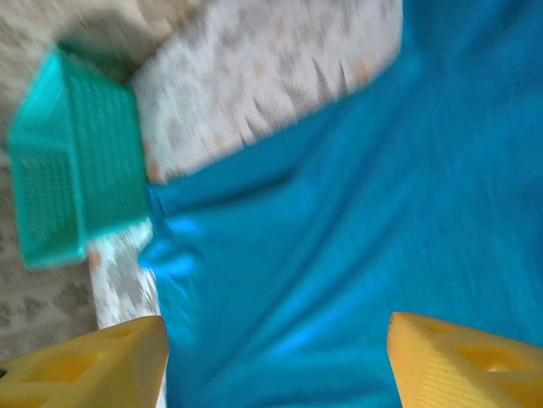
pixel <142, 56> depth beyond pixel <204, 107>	8cm
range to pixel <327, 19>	26cm
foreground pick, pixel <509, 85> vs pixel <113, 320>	pixel <509, 85>
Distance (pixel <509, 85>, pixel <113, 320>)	66cm
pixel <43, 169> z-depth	63cm
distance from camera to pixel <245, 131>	33cm
